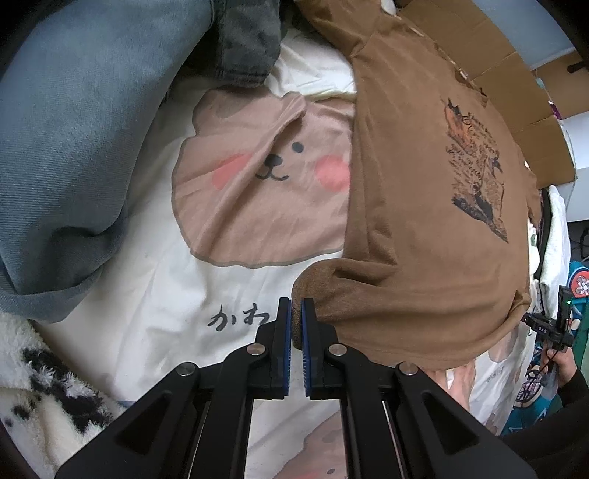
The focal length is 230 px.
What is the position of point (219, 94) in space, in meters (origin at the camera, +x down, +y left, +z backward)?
(-0.140, 0.069, -0.161)

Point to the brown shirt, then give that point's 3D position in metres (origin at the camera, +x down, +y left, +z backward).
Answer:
(412, 228), at (-0.021, -0.118, -0.205)

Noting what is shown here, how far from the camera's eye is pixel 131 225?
0.444ft

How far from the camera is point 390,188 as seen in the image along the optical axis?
7.96 inches

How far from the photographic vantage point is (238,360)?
0.070m

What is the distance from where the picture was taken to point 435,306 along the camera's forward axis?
0.201 metres

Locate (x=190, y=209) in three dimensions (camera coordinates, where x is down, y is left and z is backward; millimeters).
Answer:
(-29, 76, -151)

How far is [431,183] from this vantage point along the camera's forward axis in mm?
222

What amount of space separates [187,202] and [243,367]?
128 mm

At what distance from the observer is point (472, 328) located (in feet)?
0.732

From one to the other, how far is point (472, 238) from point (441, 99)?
23.2cm

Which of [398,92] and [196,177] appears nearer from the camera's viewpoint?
[196,177]

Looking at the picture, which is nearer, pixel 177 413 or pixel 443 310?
pixel 177 413

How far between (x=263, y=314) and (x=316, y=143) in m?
0.149

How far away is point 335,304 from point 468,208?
242 mm

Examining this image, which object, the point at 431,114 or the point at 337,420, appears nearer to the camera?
the point at 337,420

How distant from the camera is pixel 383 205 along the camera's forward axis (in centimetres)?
19.5

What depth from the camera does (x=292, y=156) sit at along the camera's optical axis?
0.570 feet
